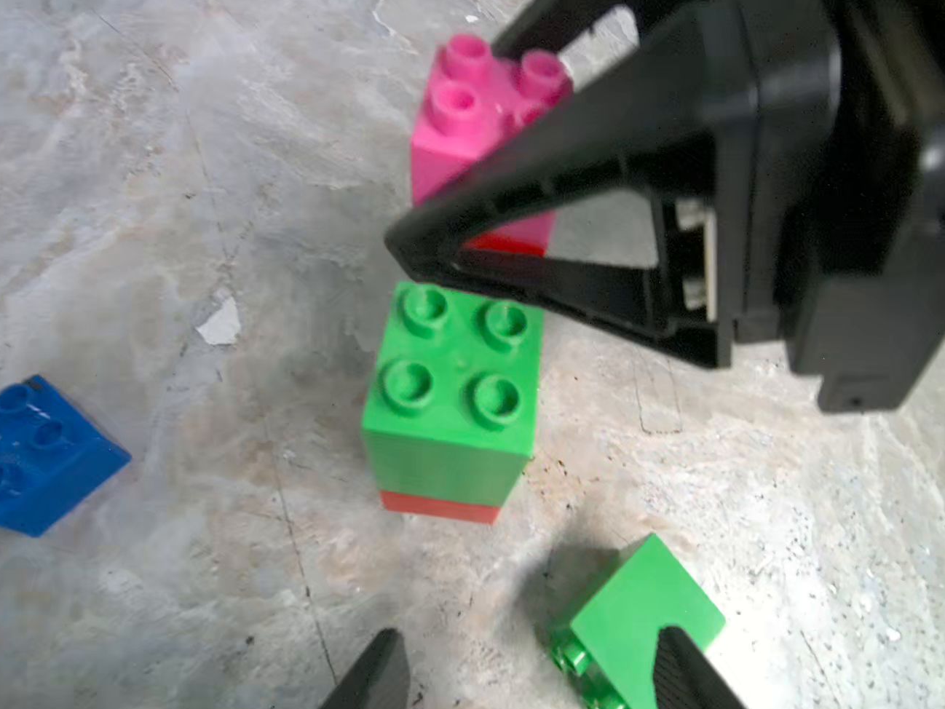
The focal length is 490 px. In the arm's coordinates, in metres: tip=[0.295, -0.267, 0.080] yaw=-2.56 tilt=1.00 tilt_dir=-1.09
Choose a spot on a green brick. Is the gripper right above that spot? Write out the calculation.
Green brick: pixel (454, 387)
Going straight down, the gripper lands at: (496, 649)
Offset right in the picture ≈ -0.017 m
Offset up in the picture ≈ 0.039 m
Picture right, in the arm's axes = (cos(yaw), sin(yaw)) = (cos(-2.56), sin(-2.56)) = (-0.836, -0.549)
Picture up, in the arm's axes = (-sin(yaw), cos(yaw)) = (0.549, -0.836)
Move = offset right × picture right + offset up × picture up = -0.017 × (-0.836, -0.549) + 0.039 × (0.549, -0.836) = (0.036, -0.023) m
Target = tip + move = (0.295, -0.267) + (0.036, -0.023) = (0.331, -0.290) m
Length of the move = √(0.036² + (-0.023)²) = 0.043 m
Lined up (within 0.02 m)? 0.043 ≥ 0.02, so no
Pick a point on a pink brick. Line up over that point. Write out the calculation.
Pink brick: pixel (488, 96)
Going straight down, the gripper lands at: (496, 649)
Offset right in the picture ≈ -0.014 m
Offset up in the picture ≈ 0.093 m
Picture right, in the arm's axes = (cos(yaw), sin(yaw)) = (cos(-2.56), sin(-2.56)) = (-0.836, -0.549)
Picture up, in the arm's axes = (-sin(yaw), cos(yaw)) = (0.549, -0.836)
Move = offset right × picture right + offset up × picture up = -0.014 × (-0.836, -0.549) + 0.093 × (0.549, -0.836) = (0.063, -0.070) m
Target = tip + move = (0.295, -0.267) + (0.063, -0.070) = (0.358, -0.337) m
Length of the move = √(0.063² + (-0.070)²) = 0.094 m
Lined up already (within 0.02 m)? 0.094 ≥ 0.02, so no
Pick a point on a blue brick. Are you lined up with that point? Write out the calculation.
Blue brick: pixel (27, 457)
Going straight down, the gripper lands at: (496, 649)
Offset right in the picture ≈ -0.141 m
Offset up in the picture ≈ 0.045 m
Picture right, in the arm's axes = (cos(yaw), sin(yaw)) = (cos(-2.56), sin(-2.56)) = (-0.836, -0.549)
Picture up, in the arm's axes = (-sin(yaw), cos(yaw)) = (0.549, -0.836)
Move = offset right × picture right + offset up × picture up = -0.141 × (-0.836, -0.549) + 0.045 × (0.549, -0.836) = (0.143, 0.040) m
Target = tip + move = (0.295, -0.267) + (0.143, 0.040) = (0.438, -0.227) m
Length of the move = √(0.143² + 0.040²) = 0.148 m
Lined up (within 0.02 m)? 0.148 ≥ 0.02, so no
